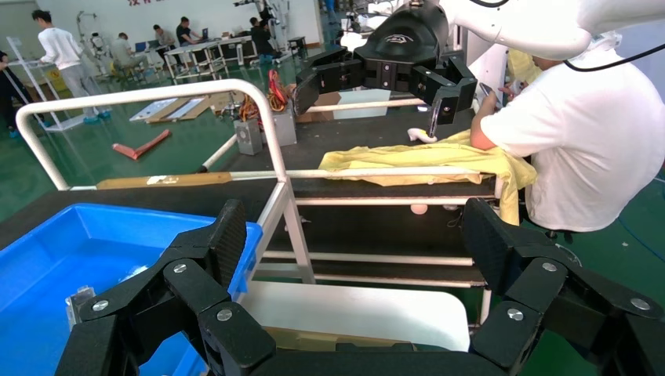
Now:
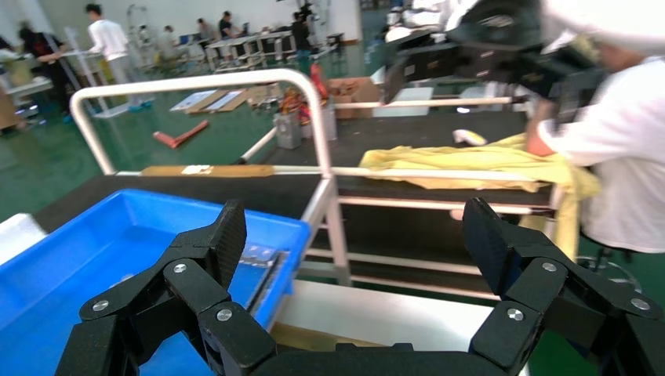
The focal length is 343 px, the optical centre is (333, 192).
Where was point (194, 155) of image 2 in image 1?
[156, 165]
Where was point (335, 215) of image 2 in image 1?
[294, 217]
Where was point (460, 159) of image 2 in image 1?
[413, 156]
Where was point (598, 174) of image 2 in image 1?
[536, 163]
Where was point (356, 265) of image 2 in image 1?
[318, 264]
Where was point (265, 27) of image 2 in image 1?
[225, 32]
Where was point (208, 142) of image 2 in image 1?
[170, 152]
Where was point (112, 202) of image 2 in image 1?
[65, 216]
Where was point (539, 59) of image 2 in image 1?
[429, 72]
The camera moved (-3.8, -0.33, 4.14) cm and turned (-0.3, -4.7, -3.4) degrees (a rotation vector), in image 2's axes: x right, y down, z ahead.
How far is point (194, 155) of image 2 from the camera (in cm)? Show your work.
Match in image 1: (156, 165)
Lens distortion: small
Without the rotation = (156, 165) rotated by (0.3, 4.7, 3.4) degrees = (192, 155)
Disparity in x = 192 - 194 = -2 px, too small to triangulate
Estimated depth ≈ 397.7 cm
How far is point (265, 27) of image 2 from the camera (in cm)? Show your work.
Match in image 1: (225, 32)
Lens distortion: small
Without the rotation = (225, 32) rotated by (0.3, 4.7, 3.4) degrees = (264, 28)
Disparity in x = 264 - 265 = -1 px, too small to triangulate
Estimated depth ≈ 609.8 cm
